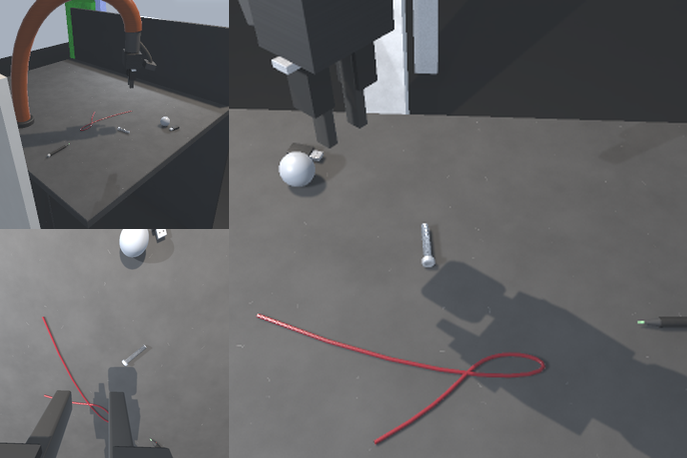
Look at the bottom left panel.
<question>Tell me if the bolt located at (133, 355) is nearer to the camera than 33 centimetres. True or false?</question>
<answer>True.</answer>
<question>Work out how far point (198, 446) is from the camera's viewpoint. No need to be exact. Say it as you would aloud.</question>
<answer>Thirty-four centimetres.</answer>
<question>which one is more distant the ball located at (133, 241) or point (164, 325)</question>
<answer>Point (164, 325).</answer>
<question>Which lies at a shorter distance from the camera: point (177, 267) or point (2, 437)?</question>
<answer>Point (177, 267).</answer>
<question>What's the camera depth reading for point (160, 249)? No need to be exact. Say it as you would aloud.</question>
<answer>Twenty centimetres.</answer>
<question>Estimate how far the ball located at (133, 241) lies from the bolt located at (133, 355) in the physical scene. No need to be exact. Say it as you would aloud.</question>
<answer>Seventeen centimetres.</answer>
